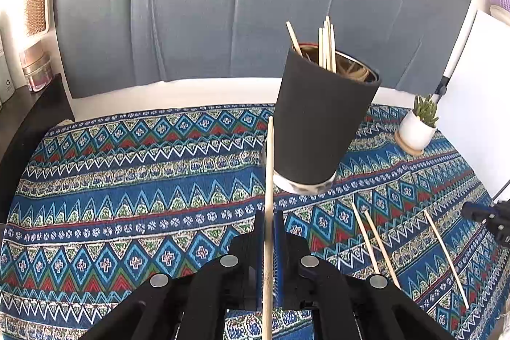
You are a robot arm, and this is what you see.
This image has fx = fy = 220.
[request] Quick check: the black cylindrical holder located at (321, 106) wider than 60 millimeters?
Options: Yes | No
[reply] Yes
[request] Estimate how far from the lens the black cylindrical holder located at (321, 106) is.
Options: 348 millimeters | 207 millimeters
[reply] 207 millimeters
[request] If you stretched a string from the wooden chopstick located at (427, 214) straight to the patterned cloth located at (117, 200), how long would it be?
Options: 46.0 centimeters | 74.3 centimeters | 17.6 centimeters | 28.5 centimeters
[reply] 46.0 centimeters
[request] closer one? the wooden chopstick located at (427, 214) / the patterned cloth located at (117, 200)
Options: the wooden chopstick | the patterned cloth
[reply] the patterned cloth
